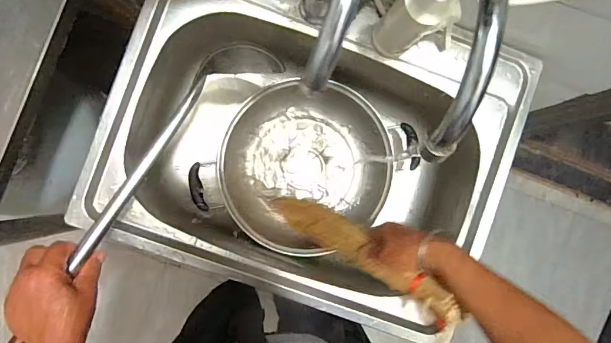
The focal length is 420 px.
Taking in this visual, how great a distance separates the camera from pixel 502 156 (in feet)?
1.915

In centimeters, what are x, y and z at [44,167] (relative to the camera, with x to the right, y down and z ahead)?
(-47.8, -0.7, 77.6)

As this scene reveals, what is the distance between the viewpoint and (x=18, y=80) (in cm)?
53.5

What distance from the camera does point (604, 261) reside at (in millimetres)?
1363

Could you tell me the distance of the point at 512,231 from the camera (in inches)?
52.80

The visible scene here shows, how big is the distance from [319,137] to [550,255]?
104.3 cm

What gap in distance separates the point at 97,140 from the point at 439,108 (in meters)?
0.471

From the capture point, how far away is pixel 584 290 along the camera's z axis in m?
1.353

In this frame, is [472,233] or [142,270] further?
[142,270]

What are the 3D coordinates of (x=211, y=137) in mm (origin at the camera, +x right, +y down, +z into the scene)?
(-157, -57, 704)

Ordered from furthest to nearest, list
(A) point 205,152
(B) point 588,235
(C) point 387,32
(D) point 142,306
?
(B) point 588,235 → (D) point 142,306 → (A) point 205,152 → (C) point 387,32

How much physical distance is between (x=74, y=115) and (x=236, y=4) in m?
0.432

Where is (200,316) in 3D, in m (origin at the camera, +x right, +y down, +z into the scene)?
(-0.230, 0.315, 0.920)

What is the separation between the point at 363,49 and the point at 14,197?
0.630 metres

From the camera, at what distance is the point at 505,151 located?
0.585 meters

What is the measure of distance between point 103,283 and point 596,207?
1.535m

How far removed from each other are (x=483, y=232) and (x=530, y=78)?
0.726ft

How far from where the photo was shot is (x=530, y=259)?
1349 millimetres

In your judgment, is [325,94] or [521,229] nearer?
[325,94]

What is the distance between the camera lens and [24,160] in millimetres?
710

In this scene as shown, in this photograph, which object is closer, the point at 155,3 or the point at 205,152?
the point at 155,3

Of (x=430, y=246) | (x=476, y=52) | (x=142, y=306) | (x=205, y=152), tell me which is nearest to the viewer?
(x=476, y=52)

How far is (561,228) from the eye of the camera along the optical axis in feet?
4.463
